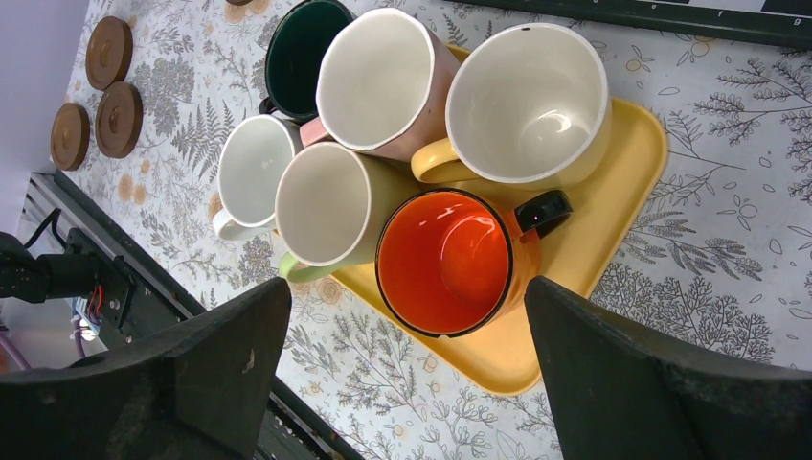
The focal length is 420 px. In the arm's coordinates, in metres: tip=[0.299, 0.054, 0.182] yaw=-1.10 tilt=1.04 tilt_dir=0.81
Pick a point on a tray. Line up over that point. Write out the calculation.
Tray: at (491, 355)
Where the gripper would land: (529, 274)
Offset right in the picture ~ -0.030 m
Offset up in the picture ~ -0.061 m
Picture right, in the arm's axes = (cos(yaw), sin(yaw)) = (cos(-1.10), sin(-1.10)) = (0.454, -0.891)
Picture up, in the arm's axes = (-sin(yaw), cos(yaw)) = (0.891, 0.454)
Move = offset right * picture right + offset up * picture up = -0.030 * (0.454, -0.891) + (-0.061) * (0.891, 0.454) = (-0.068, -0.001) m
Target = tip + move = (0.299, 0.054) + (-0.068, -0.001) = (0.231, 0.053) m
Length of the move = sqrt((-0.068)**2 + (-0.001)**2) = 0.068 m
Lined up before moving (within 0.02 m)? 0.068 >= 0.02, so no
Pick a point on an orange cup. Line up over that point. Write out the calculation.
Orange cup: at (458, 259)
Where the gripper would land: (529, 274)
Offset right in the picture ~ -0.050 m
Offset up in the picture ~ 0.011 m
Picture right, in the arm's axes = (cos(yaw), sin(yaw)) = (cos(-1.10), sin(-1.10)) = (0.454, -0.891)
Picture up, in the arm's axes = (-sin(yaw), cos(yaw)) = (0.891, 0.454)
Move = offset right * picture right + offset up * picture up = -0.050 * (0.454, -0.891) + 0.011 * (0.891, 0.454) = (-0.013, 0.050) m
Target = tip + move = (0.299, 0.054) + (-0.013, 0.050) = (0.286, 0.104) m
Length of the move = sqrt((-0.013)**2 + 0.050**2) = 0.052 m
Lined up before moving (within 0.02 m)? 0.052 >= 0.02, so no
